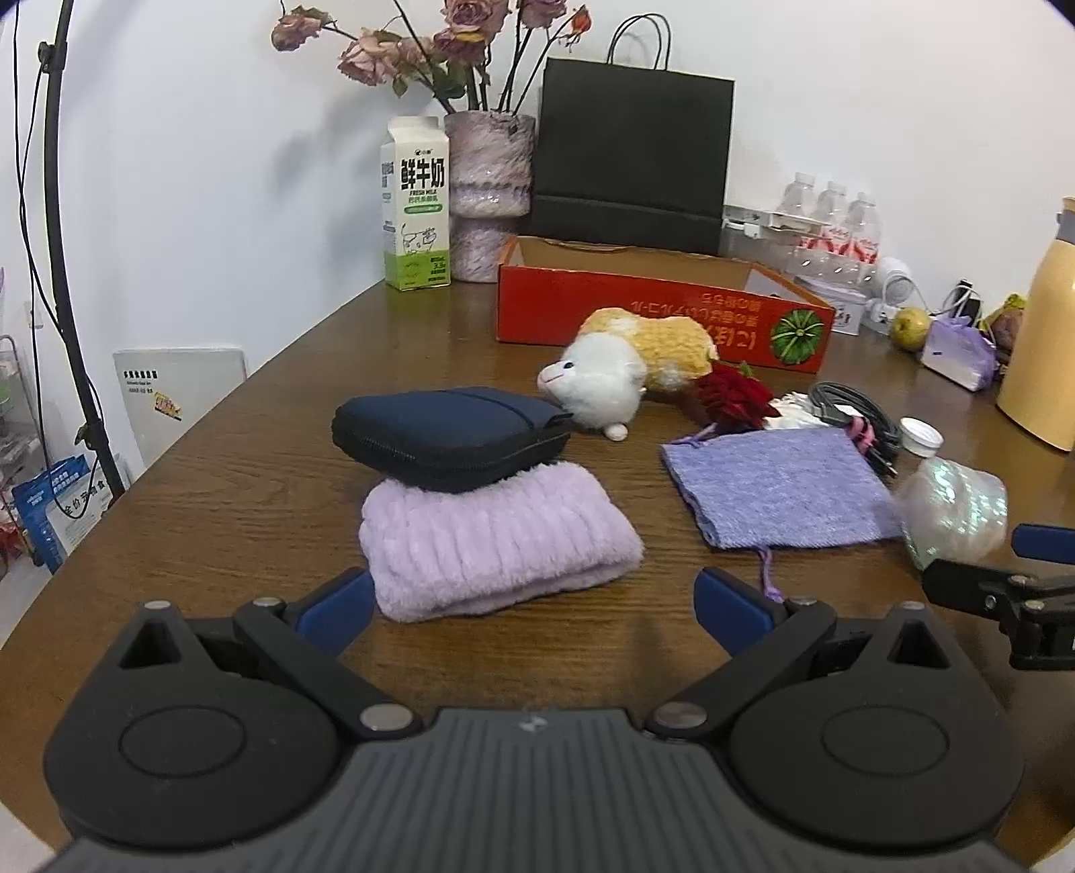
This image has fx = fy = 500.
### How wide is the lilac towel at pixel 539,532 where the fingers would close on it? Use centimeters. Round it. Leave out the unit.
5

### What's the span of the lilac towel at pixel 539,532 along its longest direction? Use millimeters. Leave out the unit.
101

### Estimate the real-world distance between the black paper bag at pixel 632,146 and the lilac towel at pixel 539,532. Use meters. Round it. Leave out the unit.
0.58

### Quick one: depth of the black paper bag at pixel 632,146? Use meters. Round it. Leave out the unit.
0.56

